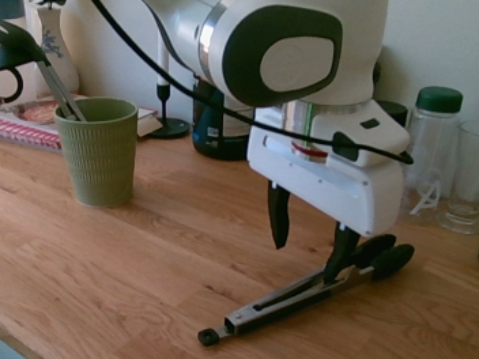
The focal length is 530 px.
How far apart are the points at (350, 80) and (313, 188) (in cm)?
12.4
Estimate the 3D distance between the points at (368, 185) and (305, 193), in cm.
9.7
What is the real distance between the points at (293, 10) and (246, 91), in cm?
7.2
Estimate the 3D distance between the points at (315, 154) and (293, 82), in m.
0.112
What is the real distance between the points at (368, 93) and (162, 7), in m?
0.212
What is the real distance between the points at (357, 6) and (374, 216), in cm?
19.0
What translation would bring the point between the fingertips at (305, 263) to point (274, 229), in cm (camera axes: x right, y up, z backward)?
-3.7, 4.2, -1.2
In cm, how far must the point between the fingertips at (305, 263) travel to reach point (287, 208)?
7.1
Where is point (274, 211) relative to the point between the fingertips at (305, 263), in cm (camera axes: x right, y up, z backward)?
-3.9, 6.4, 0.0
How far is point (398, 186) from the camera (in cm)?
51.6
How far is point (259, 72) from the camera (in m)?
0.437
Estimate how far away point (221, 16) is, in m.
0.445
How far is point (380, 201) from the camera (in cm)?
50.8
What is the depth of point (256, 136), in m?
0.630
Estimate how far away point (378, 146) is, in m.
0.488
